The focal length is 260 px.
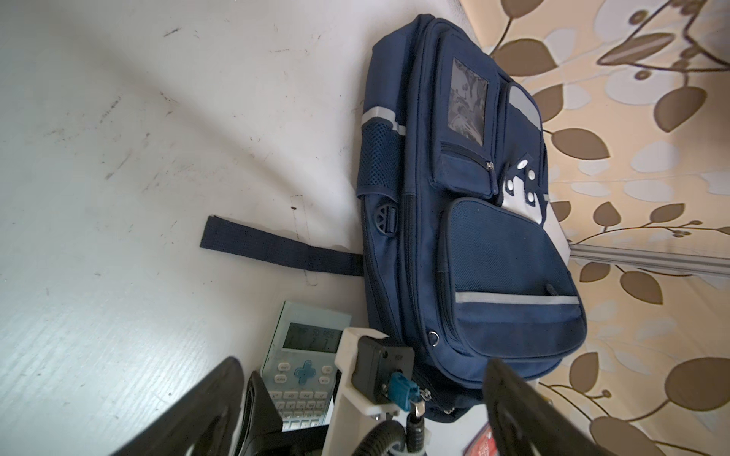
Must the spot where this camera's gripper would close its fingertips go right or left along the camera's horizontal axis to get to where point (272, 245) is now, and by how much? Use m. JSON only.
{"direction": "left", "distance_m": 0.086}

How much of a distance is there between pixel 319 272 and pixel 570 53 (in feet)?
1.67

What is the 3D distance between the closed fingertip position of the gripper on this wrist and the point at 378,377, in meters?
0.09

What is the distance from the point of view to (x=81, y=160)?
165mm

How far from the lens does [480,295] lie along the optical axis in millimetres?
261

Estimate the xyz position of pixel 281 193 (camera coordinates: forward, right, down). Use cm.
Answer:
(24.3, -7.9, -3.0)

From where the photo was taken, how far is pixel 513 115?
0.36m

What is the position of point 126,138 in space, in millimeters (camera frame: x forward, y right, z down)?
(177, -166, -57)

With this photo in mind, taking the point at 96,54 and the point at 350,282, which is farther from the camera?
the point at 350,282

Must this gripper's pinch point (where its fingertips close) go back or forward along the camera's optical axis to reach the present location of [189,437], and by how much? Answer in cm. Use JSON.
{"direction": "back", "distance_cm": 2.8}

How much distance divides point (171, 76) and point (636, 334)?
1.04m

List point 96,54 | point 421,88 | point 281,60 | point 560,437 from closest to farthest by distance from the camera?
point 560,437 < point 96,54 < point 281,60 < point 421,88

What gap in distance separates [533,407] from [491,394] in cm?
2.1

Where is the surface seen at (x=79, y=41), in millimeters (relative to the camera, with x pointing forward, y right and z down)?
(161, -181, -110)

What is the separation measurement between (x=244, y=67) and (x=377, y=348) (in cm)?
23.9

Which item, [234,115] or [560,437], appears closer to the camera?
[560,437]

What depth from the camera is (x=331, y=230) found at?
0.28 metres

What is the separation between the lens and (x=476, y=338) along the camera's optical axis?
0.814 ft

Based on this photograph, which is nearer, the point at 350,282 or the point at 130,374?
the point at 130,374

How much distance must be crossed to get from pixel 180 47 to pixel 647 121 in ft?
2.23

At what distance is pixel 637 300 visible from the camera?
2.256 feet

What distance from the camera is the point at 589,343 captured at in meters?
0.71

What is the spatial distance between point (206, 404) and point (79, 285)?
6.71 inches

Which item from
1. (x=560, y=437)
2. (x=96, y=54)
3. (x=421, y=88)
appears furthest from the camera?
(x=421, y=88)

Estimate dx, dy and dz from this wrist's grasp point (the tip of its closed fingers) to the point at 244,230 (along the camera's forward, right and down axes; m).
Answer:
(0.129, -0.105, -0.047)

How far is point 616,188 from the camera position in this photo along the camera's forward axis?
578 mm

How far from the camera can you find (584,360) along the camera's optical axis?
69.8 cm
